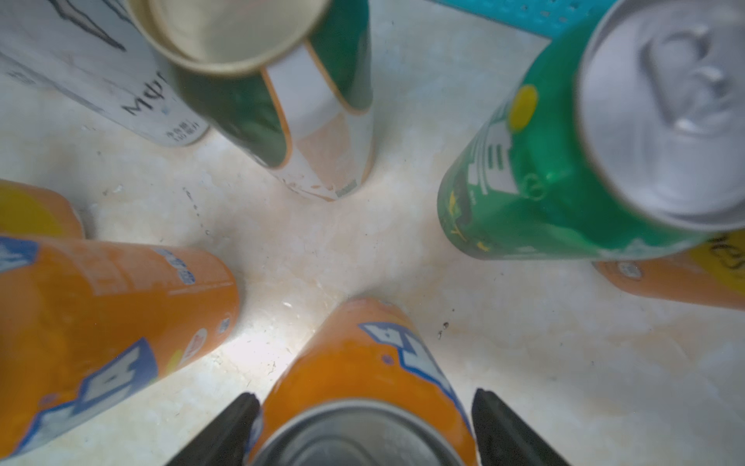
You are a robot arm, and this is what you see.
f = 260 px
How far should the hand move laterally to line up with the green can at (x=543, y=161)?
Answer:
Right: 4.2 centimetres.
